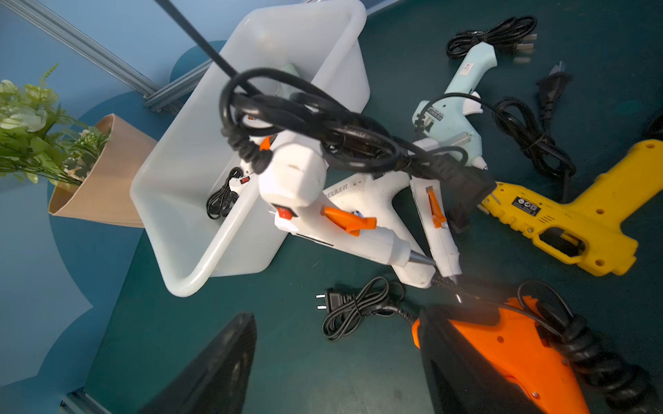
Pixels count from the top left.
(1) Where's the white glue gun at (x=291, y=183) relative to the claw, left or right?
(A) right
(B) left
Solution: B
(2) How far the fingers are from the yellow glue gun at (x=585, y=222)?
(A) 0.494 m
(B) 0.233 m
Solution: B
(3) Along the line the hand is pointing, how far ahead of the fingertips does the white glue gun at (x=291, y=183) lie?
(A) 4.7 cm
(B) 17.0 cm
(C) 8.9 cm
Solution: A
